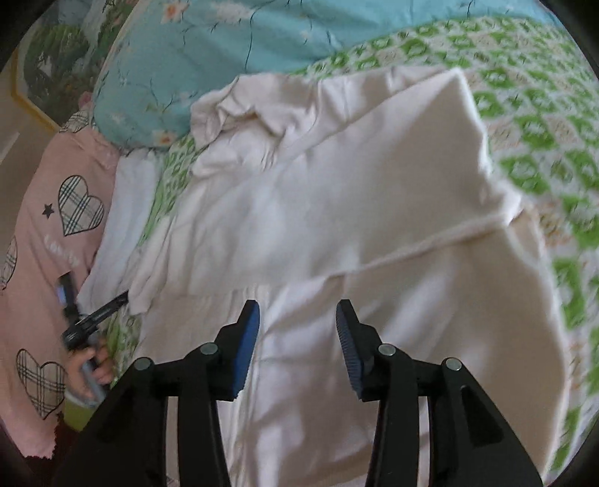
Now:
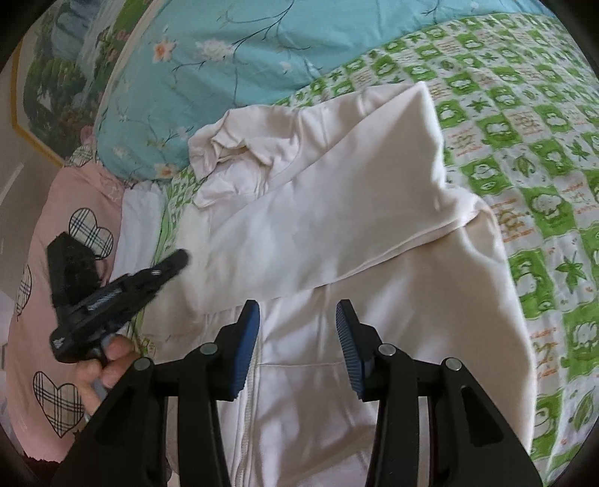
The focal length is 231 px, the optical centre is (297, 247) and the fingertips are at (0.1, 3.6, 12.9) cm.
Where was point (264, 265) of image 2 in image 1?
[269, 246]
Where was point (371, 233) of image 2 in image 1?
[401, 219]
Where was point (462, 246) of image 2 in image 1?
[509, 245]
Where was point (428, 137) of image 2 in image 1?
[469, 123]
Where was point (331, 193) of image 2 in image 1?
[353, 171]
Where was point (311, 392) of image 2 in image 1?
[321, 396]
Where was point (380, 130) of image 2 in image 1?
[412, 110]
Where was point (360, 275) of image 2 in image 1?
[388, 266]
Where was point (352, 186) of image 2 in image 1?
[379, 165]
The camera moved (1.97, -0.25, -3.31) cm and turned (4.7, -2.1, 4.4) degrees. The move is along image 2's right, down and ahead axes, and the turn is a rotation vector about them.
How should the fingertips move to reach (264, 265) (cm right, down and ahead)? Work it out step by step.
In image 1: (269, 246)
Lens distortion: small
With the camera's turn undone = (269, 246) rotated by (-4.7, 2.1, -4.4) degrees = (278, 267)
Disparity in x = 278 - 264 = 14 px
Pixels from centre = 278 - 297 = -19 px
Depth = (focal length × move right - pixels from centre × move ahead) / disparity = (231 × 1.97 - (-19) × (-3.31)) / 14 = (455.07 - 62.89) / 14 = 392.18 / 14 = 28.0 cm
Right of the camera ≈ -4.1 cm
Down from the camera ≈ 2.3 cm
Offset = (right, down, depth) - fingertips = (-4.1, 2.3, 28.0) - (0.1, 3.6, 12.9) = (-4.2, -1.3, 15.1) cm
Between the fingers? no
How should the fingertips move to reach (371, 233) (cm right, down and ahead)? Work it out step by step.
In image 1: (401, 219)
Lens distortion: too large to triangulate
Estimated depth ≈ 19.6 cm
Right of the camera ≈ 6.6 cm
Down from the camera ≈ -1.2 cm
Offset = (right, down, depth) - fingertips = (6.6, -1.2, 19.6) - (0.1, 3.6, 12.9) = (6.5, -4.8, 6.7) cm
Between the fingers? no
